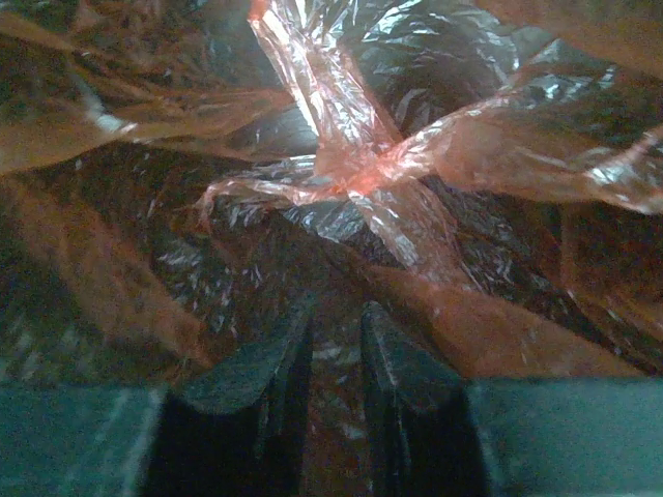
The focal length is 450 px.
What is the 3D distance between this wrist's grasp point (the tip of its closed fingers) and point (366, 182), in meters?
0.074

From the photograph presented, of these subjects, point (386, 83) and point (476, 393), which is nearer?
point (476, 393)

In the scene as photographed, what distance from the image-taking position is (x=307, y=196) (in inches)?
8.58

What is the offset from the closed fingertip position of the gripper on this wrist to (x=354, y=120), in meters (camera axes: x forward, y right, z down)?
(0.051, 0.009, -0.077)

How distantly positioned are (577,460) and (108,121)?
11.9 centimetres

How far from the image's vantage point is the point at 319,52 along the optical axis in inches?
7.37

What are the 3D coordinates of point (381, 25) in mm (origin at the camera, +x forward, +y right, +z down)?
(195, 22, -97)

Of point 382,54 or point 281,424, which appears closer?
point 281,424

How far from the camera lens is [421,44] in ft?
0.666

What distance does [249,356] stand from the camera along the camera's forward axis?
3.70 inches

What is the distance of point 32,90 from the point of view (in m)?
0.099

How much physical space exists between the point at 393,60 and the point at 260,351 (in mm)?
161

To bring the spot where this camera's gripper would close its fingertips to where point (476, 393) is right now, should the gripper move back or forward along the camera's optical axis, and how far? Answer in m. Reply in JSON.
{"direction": "back", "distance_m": 0.114}

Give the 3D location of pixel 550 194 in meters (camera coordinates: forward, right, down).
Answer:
(0.130, 0.065, -0.016)

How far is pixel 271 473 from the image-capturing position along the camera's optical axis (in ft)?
0.239

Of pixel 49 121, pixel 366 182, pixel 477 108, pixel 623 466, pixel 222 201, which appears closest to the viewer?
pixel 623 466

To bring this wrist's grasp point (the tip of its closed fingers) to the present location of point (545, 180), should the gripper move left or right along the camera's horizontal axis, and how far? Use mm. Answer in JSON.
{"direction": "right", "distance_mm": 62}

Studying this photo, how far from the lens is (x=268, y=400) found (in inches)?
2.84

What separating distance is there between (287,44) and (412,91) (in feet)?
0.228

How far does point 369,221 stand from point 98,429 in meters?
0.181

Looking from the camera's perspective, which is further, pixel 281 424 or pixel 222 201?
pixel 222 201

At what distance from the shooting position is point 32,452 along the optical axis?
1.23 inches

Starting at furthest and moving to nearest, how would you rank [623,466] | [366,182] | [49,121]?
[366,182], [49,121], [623,466]

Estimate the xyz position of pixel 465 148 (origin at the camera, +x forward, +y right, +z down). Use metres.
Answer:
(0.166, 0.050, -0.037)

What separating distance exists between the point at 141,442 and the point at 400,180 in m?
0.175

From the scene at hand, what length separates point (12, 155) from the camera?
0.327 feet
